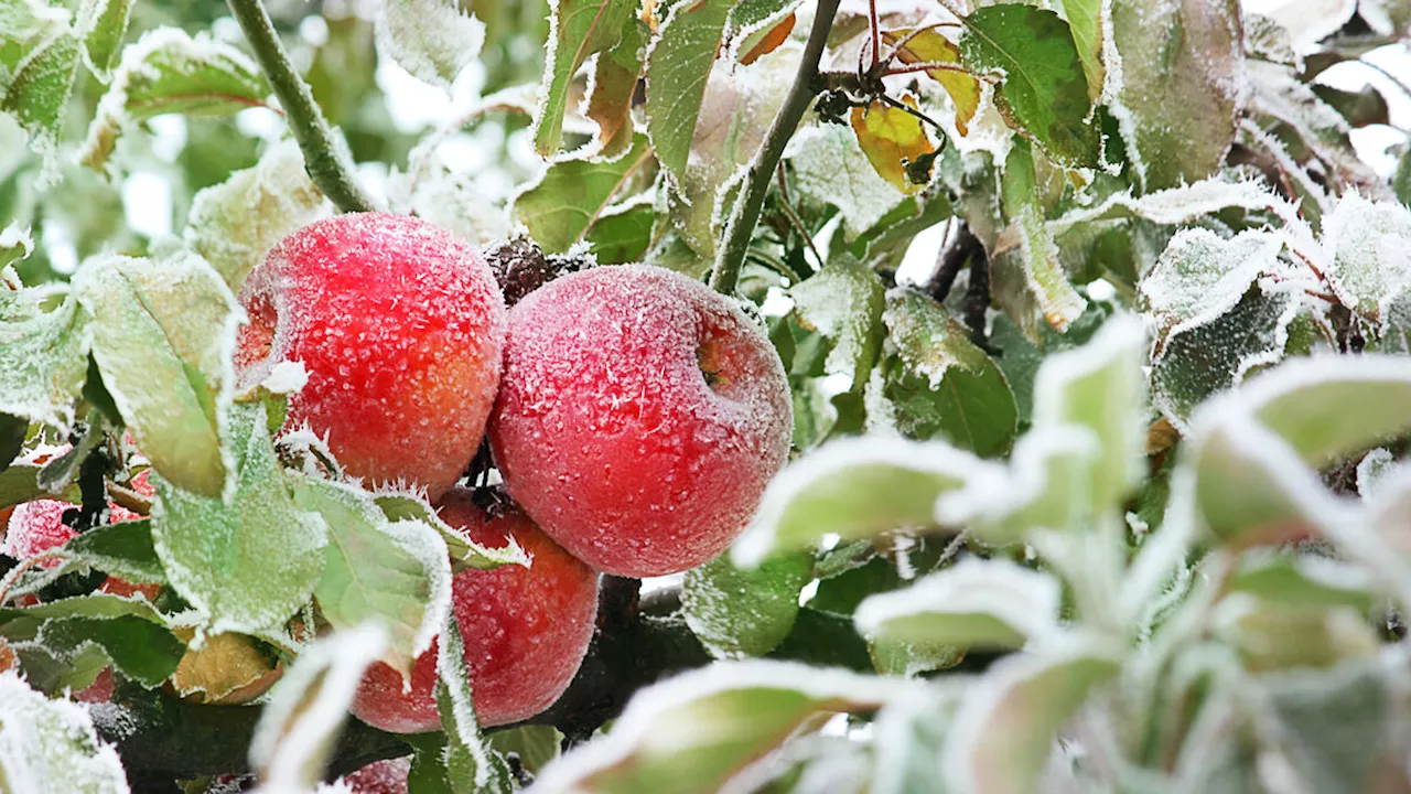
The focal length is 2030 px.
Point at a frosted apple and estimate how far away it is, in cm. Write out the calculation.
Location: (639, 418)
Edges: (578, 275), (699, 562)
Apparent span = √((699 - 578)² + (562 - 275)²) = 311 px
Physical span ≈ 8.2 cm
Distance = focal length × physical span / apparent span = 2030 × 8.2 / 311 = 53.5 cm
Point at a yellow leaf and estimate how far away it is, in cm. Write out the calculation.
Location: (944, 76)
Edges: (905, 29), (976, 110)
Apparent span = √((976 - 905)² + (110 - 29)²) = 108 px
Physical span ≈ 3.1 cm
Distance = focal length × physical span / apparent span = 2030 × 3.1 / 108 = 58.3 cm
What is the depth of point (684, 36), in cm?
53.4
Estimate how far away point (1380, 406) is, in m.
0.321
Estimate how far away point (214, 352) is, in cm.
43.8
